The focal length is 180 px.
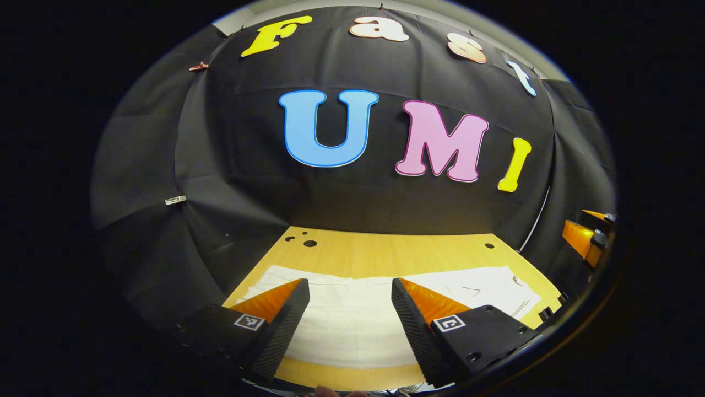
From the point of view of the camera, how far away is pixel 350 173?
64.8cm

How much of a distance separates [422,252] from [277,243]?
0.62 metres

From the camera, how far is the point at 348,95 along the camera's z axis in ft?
1.60

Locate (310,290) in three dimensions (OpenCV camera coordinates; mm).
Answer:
(-118, 286, 433)

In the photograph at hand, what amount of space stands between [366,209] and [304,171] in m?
0.30

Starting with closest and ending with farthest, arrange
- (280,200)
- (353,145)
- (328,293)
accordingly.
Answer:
(328,293) → (353,145) → (280,200)

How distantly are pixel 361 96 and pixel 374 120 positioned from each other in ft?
0.35

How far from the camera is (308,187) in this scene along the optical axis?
0.69 m

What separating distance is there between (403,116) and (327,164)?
0.34 metres

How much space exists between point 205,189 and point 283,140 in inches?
19.05

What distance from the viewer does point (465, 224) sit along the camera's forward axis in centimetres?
75.7

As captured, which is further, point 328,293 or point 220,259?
point 220,259

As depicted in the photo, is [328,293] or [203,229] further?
[203,229]

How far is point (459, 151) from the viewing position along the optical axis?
568 millimetres

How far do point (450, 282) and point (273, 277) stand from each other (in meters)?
0.58

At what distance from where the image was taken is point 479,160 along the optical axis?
58.2 centimetres

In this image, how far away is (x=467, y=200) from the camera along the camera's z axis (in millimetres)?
686

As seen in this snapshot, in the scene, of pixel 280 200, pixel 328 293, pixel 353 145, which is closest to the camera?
pixel 328 293

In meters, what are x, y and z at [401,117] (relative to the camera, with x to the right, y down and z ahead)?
(0.171, -0.328, 0.529)

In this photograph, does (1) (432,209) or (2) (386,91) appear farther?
(1) (432,209)

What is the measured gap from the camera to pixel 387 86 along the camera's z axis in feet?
1.54

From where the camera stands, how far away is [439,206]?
708mm

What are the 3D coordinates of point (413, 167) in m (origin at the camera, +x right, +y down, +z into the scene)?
(0.231, -0.144, 0.616)
